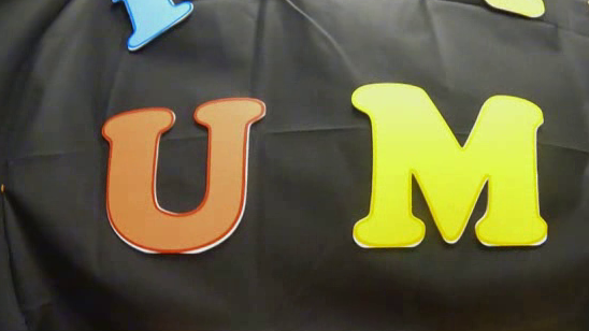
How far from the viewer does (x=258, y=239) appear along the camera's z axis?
537mm

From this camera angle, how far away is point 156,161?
0.59m

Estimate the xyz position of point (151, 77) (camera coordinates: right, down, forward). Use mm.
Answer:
(-292, -224, 655)

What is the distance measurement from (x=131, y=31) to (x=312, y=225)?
2.186 feet

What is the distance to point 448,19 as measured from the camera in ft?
2.00

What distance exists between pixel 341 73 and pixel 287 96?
10.3cm

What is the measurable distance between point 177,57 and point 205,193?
344 mm

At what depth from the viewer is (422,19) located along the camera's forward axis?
24.22 inches

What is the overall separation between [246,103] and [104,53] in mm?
419

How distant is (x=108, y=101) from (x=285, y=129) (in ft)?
1.30

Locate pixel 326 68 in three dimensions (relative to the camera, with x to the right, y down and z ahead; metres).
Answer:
(0.051, -0.203, 0.602)

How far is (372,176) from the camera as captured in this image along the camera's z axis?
20.86 inches

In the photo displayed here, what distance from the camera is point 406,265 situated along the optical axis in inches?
19.42

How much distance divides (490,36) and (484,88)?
0.550ft

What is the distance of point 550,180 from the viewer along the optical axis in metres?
0.50

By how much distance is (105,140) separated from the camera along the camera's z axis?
0.62 metres

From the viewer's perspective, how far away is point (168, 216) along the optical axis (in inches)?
22.12

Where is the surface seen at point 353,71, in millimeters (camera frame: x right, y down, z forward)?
(97, -195, 591)
